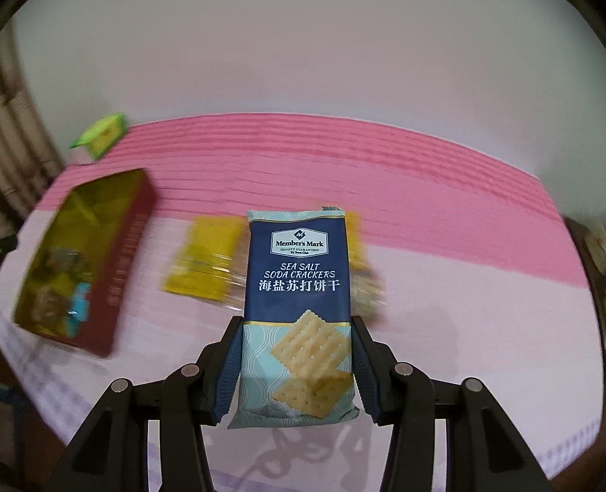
Measured from the camera, the spot at pixel (214, 144) is 14.7 inches away.
The camera sees the blue soda cracker pack at pixel (297, 291) at a depth of 4.6 inches.
The estimated depth of the spot at pixel (372, 121) from the camera is 16.6 inches.
The tin at pixel (107, 267) appears at a camera distance of 7.3 inches.
The camera sees the spot at pixel (251, 289) at a depth of 4.6 inches.
Looking at the spot at pixel (141, 353) and the spot at pixel (375, 221), what sits nearer the lens is the spot at pixel (141, 353).
The distance between the lens and the spot at pixel (464, 162) is 14.0 inches.
The camera sees the spot at pixel (164, 386) at a depth of 2.4 inches.
